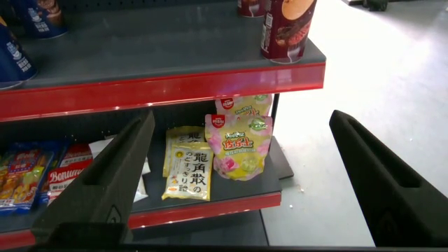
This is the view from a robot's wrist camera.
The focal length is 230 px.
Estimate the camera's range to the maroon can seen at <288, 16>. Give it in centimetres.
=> It's roughly 30.4 cm from the lens.
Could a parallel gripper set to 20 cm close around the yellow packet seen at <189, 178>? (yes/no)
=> Yes.
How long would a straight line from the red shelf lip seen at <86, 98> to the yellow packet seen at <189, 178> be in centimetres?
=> roughly 41.6 cm
